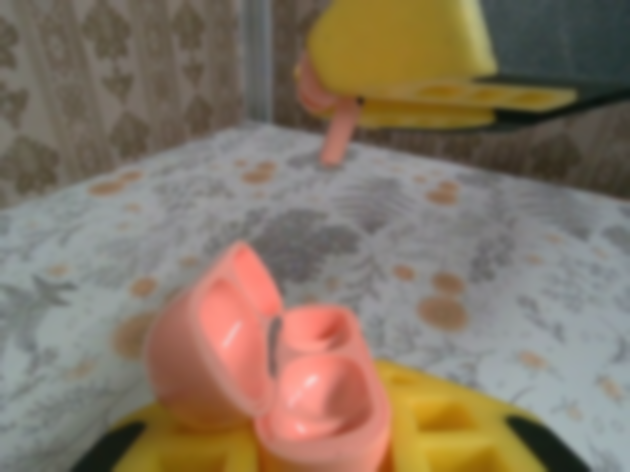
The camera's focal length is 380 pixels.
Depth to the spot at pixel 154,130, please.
Close to 59.4 centimeters.
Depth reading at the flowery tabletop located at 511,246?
I'd say 39.0 centimeters.
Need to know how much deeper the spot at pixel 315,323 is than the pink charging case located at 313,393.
Close to 2.5 centimeters.
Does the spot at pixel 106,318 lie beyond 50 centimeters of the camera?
No
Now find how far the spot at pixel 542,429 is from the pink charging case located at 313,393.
They're about 3.9 centimeters apart.
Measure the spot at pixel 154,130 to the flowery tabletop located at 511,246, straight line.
About 52.7 centimeters apart.
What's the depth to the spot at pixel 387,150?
The depth is 62.0 centimeters.
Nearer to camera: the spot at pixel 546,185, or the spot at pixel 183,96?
The spot at pixel 546,185, by the look of it.
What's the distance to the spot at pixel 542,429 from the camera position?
That's 6.1 centimeters.
